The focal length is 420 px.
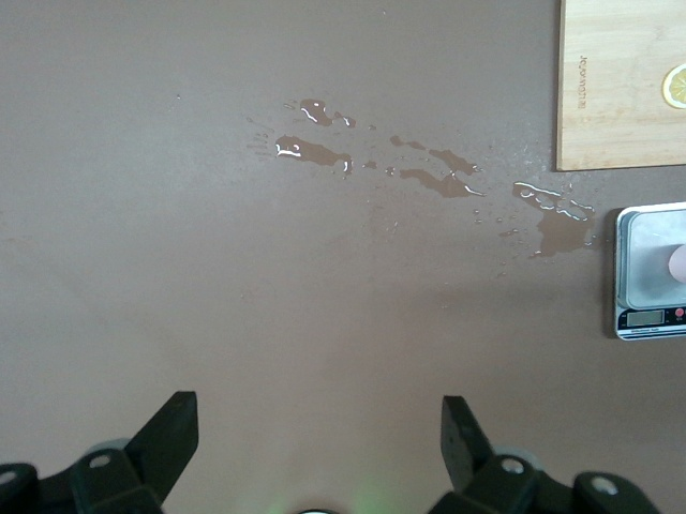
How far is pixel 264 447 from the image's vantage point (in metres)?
0.687

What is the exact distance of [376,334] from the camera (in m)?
0.652

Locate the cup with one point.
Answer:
(677, 262)

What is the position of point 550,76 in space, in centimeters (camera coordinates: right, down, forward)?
(28.8, -26.2, 58.2)

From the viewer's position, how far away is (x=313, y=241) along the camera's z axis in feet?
2.061

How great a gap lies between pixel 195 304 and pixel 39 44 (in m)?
0.428

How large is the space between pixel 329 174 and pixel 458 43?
10.06 inches

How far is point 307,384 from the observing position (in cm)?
66.8

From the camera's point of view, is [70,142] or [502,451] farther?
[502,451]

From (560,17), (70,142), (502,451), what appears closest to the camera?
(560,17)

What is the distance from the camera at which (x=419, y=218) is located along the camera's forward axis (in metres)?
0.621

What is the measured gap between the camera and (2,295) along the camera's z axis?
64.7cm

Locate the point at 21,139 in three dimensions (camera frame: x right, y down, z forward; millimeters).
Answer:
(-477, -179, 605)

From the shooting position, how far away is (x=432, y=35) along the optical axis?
57.6 centimetres

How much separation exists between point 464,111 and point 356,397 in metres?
0.468

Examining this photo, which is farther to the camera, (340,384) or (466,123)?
(340,384)

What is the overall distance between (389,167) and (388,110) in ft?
0.262

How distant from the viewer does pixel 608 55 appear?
1.863ft
